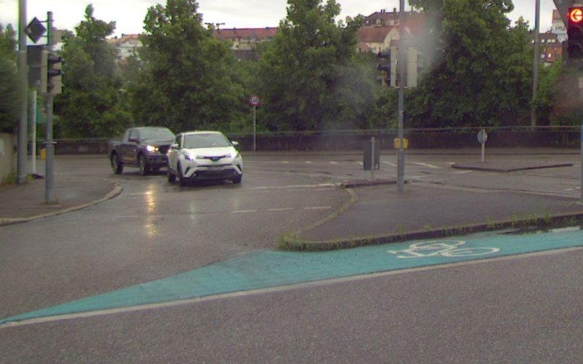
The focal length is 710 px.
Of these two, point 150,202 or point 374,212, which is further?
point 150,202

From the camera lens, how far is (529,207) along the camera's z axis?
32.4ft

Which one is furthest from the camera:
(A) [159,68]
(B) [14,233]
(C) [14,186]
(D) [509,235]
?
(A) [159,68]

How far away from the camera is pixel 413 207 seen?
1086cm

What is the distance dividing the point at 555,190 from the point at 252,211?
544cm

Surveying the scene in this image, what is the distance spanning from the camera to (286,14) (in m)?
40.3

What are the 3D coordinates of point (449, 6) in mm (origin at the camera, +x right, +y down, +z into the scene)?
(7119, -7601, 30910)

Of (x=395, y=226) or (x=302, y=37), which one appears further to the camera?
(x=302, y=37)

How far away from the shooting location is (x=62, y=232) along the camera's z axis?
10.8 m

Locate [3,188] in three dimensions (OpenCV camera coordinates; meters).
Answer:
(-6.81, 0.11, 17.89)

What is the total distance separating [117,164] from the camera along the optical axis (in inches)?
1200

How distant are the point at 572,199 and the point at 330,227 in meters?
4.46

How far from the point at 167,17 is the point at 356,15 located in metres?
13.2

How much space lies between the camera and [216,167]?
2045cm

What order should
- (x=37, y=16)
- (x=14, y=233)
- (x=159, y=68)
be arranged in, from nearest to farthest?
(x=14, y=233), (x=37, y=16), (x=159, y=68)

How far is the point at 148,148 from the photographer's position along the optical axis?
27.3 m

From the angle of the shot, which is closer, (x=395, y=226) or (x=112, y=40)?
(x=395, y=226)

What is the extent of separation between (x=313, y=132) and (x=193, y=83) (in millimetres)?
10799

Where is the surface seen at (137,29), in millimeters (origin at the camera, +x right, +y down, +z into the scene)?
(-9465, -9111, 44538)

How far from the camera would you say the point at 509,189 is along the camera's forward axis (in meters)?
13.0

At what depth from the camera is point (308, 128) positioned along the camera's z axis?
40.6m

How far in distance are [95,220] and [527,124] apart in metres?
23.8

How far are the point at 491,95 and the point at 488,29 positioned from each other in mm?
3200
